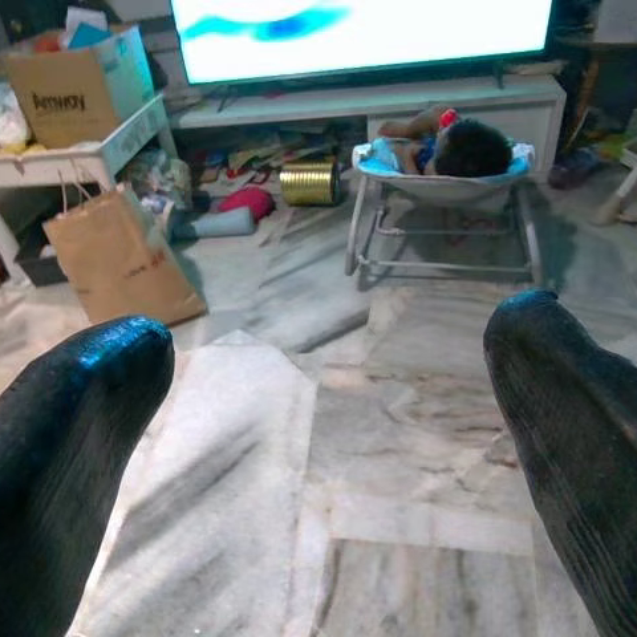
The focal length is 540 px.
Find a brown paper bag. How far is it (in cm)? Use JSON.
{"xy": [122, 271], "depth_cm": 128.8}
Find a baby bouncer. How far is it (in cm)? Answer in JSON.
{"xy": [490, 195], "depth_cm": 114.5}
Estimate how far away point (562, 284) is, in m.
1.315
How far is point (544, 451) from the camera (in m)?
0.083
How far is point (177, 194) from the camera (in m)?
1.678
